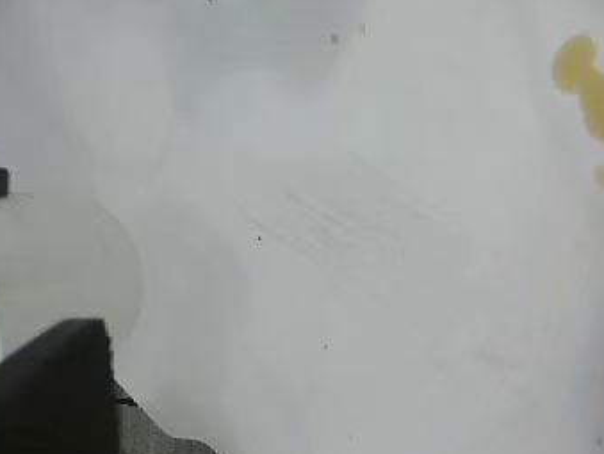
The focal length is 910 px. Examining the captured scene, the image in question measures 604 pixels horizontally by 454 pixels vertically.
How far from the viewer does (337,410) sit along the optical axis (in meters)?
0.45

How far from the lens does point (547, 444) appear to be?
1.140 ft

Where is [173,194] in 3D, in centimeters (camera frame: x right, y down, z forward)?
(-7.4, -1.9, 54.9)

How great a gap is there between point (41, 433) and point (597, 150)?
24.1 cm

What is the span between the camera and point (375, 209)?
40.4cm

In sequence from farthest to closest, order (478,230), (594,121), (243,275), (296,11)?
(243,275) > (296,11) > (478,230) > (594,121)

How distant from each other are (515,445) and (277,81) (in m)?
0.20

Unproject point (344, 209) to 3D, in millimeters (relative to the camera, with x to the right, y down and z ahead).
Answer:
(20, -8, 421)

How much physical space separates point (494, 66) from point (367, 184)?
92 millimetres

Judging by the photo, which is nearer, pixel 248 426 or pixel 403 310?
pixel 403 310

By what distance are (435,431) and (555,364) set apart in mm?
79

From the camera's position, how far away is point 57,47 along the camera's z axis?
0.64 meters

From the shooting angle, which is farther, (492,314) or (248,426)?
(248,426)

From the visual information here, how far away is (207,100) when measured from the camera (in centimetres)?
49.9

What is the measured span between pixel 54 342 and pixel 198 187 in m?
0.41

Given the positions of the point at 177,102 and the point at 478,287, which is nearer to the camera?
the point at 478,287

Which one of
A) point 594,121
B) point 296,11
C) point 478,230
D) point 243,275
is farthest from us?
point 243,275

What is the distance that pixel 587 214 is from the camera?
0.31m

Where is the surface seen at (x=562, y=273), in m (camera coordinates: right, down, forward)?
(0.094, 0.017, 0.327)

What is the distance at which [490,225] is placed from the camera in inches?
13.78

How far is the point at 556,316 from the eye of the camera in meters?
0.33

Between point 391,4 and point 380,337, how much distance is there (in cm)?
14.9

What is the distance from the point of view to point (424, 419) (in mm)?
401
